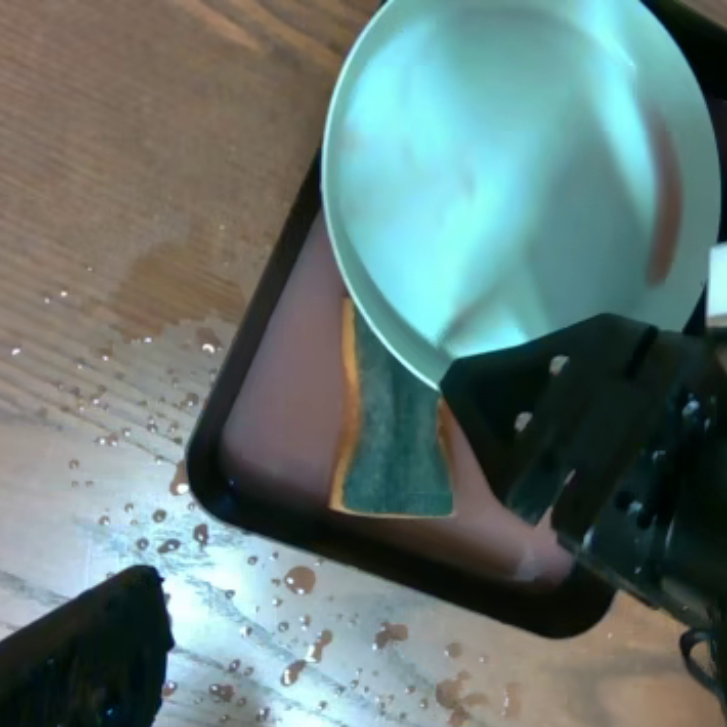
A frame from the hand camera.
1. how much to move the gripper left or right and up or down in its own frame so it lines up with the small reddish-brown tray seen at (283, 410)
3 inches to the left / 3 inches down
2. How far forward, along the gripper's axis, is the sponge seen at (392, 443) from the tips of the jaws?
7 inches
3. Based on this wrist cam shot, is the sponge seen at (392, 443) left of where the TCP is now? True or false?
true
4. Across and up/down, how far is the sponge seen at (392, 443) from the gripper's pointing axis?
1 inch to the left / 3 inches down
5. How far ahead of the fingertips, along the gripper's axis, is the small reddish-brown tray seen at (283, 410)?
7 inches
